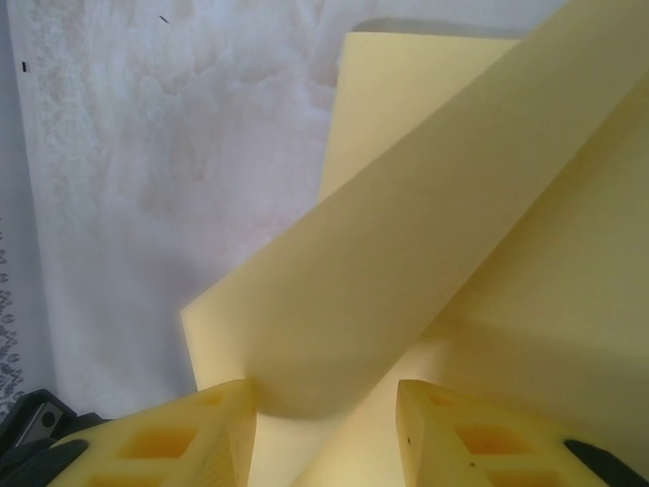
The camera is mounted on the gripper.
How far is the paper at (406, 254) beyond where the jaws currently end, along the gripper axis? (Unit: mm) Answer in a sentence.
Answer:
It's 12 millimetres.
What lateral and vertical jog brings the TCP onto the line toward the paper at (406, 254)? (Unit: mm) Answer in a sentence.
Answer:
I'd say 18 millimetres to the right and 32 millimetres up.
